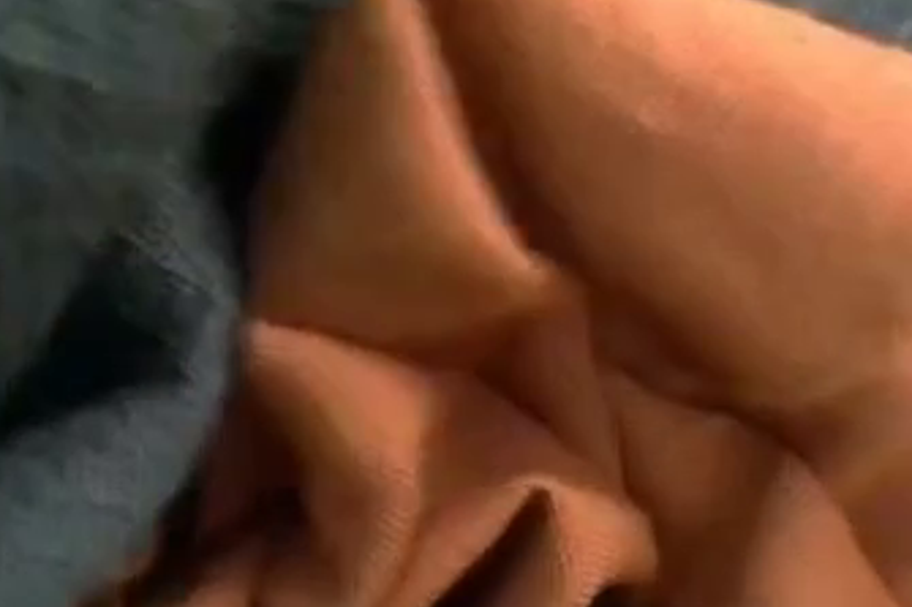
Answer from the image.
Prompt: Compute the up-down displacement of the rust orange towel at x=627, y=330 from the gripper's pointing axis in the tool frame. Answer in a sentence.
Response: In gripper coordinates, the vertical delta from the gripper's pointing axis to the rust orange towel at x=627, y=330 is 1.3 in up.

Prompt: L/R offset to the rust orange towel at x=627, y=330 from the tips? Answer in a sentence.
Response: The lateral shift required before the jaws line up with the rust orange towel at x=627, y=330 is 0.7 in to the right.

